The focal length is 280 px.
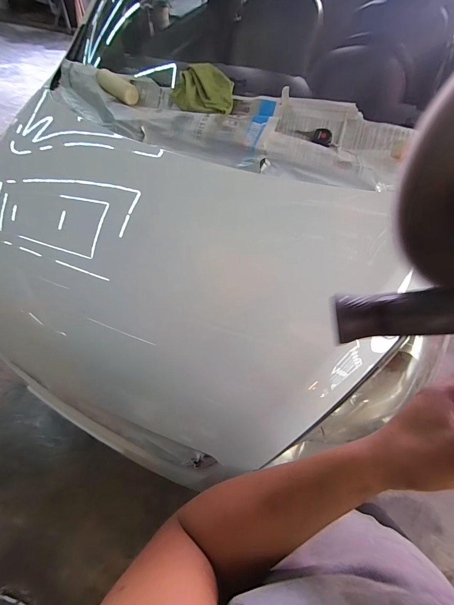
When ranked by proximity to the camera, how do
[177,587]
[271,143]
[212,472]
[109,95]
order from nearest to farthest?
[177,587] < [212,472] < [271,143] < [109,95]

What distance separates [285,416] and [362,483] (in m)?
0.407

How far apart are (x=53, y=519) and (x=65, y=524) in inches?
2.05

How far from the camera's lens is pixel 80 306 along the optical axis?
48.29 inches

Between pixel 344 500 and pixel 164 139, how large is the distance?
35.10 inches

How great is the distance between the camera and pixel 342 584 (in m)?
0.252

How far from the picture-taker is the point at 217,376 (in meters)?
0.694

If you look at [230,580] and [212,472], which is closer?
[230,580]

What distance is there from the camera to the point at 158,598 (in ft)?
0.676

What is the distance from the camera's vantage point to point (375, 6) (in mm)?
1713

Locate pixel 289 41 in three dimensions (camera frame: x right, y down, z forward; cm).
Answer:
(41.8, -175.6, 188.2)

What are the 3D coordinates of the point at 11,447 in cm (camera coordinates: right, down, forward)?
(-102.1, 69.0, 132.5)

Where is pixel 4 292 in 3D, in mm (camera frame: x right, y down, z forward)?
(-818, -38, 1026)

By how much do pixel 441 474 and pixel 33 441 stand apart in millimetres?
1615

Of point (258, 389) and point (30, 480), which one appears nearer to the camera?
point (258, 389)

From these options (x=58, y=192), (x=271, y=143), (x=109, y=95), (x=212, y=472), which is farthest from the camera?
(x=58, y=192)

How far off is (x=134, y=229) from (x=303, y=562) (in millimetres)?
2140

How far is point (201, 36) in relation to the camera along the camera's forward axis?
1.858 metres

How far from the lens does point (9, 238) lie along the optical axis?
1.319 metres

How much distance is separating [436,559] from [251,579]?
1353mm

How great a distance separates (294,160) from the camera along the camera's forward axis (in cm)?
69.3

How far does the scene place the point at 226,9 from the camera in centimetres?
179.8

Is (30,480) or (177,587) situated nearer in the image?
(177,587)
